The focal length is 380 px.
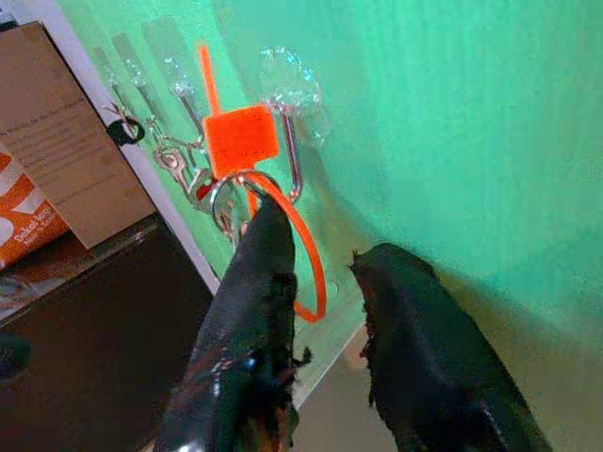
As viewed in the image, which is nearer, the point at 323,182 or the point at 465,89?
the point at 465,89

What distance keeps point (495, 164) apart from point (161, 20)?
0.423 feet

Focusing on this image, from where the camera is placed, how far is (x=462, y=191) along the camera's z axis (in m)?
0.071

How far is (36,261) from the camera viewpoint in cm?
81.9

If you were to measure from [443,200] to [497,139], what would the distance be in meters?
0.018

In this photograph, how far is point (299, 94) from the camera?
0.092 m

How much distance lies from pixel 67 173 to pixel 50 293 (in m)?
0.230

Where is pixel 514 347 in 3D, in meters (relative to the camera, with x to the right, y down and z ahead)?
(0.047, 0.027, 0.083)

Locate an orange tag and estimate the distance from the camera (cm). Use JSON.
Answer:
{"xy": [240, 139], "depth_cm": 9.9}

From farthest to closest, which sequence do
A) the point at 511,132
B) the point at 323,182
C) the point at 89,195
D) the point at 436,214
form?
1. the point at 89,195
2. the point at 323,182
3. the point at 436,214
4. the point at 511,132

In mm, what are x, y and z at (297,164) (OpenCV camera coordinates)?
(-1, -16, 104)

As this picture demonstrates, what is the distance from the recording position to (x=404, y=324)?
7.1cm

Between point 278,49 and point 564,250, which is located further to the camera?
point 278,49

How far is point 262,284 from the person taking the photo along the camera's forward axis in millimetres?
71

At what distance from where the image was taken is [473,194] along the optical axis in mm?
69

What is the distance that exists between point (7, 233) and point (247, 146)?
0.969 metres

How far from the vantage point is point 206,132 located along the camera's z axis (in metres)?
0.097

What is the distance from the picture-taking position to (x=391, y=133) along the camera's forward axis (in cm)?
7.7
